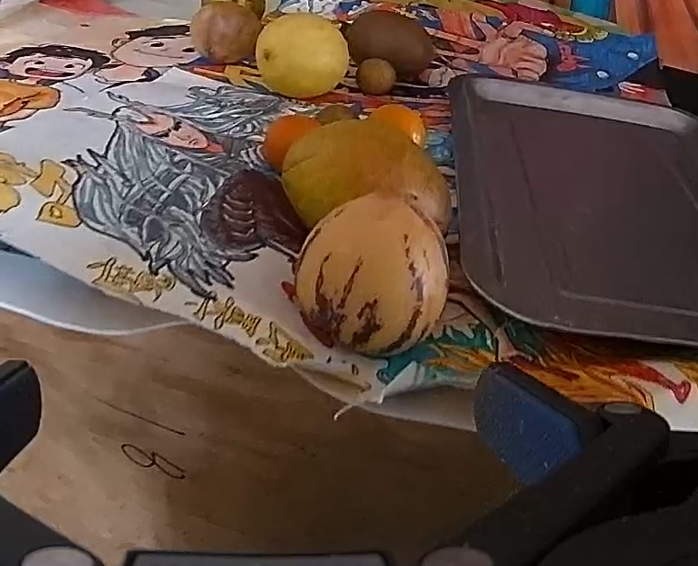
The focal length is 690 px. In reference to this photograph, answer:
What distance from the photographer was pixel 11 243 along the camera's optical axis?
21.5cm

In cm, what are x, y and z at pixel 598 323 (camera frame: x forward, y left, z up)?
(23.9, -9.2, -1.7)

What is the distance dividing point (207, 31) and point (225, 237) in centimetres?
24.1

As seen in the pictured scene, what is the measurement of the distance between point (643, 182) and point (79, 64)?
38.1cm

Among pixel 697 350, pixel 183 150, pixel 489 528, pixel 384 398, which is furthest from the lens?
pixel 183 150

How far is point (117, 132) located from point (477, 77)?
26.9 centimetres

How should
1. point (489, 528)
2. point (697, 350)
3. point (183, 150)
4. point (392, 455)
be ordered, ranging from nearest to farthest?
point (489, 528)
point (697, 350)
point (183, 150)
point (392, 455)

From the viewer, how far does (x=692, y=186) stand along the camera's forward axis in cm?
38.8

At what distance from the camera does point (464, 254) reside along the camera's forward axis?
0.885ft

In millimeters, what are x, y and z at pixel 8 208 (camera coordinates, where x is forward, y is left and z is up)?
(231, 126, 26)

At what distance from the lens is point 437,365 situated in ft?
0.76

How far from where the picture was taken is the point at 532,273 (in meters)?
0.29

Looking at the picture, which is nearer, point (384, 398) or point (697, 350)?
point (384, 398)

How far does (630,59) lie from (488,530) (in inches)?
23.15

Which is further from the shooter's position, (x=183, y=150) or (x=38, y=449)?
(x=38, y=449)

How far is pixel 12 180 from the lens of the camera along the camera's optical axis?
0.25 meters

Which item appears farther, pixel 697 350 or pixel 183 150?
pixel 183 150

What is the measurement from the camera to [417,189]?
262 mm

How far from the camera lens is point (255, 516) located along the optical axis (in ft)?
1.50

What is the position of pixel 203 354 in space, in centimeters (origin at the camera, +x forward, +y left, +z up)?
(38.5, 8.3, -4.2)

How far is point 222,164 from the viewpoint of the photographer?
314mm

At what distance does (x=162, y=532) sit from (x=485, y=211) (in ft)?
1.21

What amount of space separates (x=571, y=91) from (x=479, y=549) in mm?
460
